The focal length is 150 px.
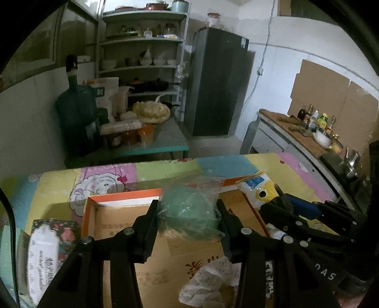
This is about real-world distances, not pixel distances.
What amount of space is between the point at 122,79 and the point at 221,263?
200.7cm

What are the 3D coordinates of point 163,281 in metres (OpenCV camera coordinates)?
(-0.029, 0.137, 0.129)

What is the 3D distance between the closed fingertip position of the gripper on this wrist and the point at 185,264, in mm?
90

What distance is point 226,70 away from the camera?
1.431 metres

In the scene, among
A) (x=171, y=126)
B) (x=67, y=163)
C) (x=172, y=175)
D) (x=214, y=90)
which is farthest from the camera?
(x=214, y=90)

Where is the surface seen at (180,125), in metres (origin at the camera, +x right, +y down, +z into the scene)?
(-0.107, -0.591, 2.122)

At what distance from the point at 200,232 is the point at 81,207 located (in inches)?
8.24

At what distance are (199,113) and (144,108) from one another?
2.962 feet

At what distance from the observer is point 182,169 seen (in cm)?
28.8

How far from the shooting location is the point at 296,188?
274mm

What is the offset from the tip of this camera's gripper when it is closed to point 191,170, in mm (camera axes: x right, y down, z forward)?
(6, -24, 157)

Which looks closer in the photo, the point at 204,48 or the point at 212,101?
the point at 204,48

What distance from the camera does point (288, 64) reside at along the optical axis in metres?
0.972

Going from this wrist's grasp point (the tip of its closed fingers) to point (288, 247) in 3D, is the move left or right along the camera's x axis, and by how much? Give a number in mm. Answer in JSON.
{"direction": "right", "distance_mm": 56}

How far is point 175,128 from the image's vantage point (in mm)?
1028

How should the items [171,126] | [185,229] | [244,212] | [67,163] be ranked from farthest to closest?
[171,126] > [67,163] > [244,212] > [185,229]

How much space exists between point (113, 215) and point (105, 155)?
0.679 meters

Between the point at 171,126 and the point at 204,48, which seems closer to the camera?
the point at 171,126

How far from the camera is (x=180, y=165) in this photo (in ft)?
0.971

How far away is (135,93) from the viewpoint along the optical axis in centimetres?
149.1

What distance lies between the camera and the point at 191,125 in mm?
1918

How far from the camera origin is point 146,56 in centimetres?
125.5

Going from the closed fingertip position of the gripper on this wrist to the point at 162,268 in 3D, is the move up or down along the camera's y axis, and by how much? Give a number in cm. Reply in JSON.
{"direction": "down", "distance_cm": 9.1}

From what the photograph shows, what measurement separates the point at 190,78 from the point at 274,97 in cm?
110.3

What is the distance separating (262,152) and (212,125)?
3.473 feet

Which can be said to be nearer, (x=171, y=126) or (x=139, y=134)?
(x=139, y=134)

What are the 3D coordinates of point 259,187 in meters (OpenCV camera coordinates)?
(0.081, 0.025, 0.152)
